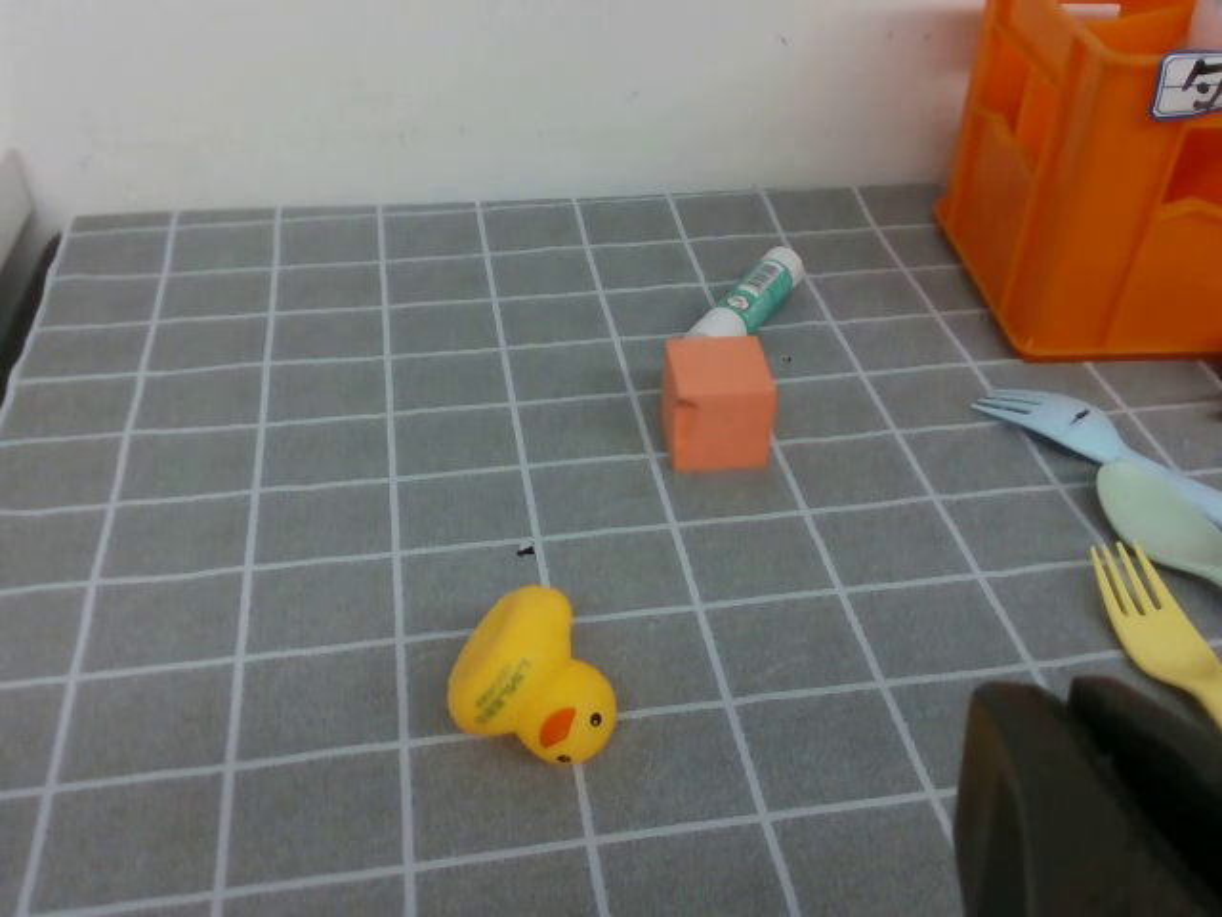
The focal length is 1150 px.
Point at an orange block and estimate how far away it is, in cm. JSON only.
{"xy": [718, 390], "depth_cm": 42.6}
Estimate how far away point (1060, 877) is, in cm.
7.6
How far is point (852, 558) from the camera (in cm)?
41.2
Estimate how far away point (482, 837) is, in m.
0.324
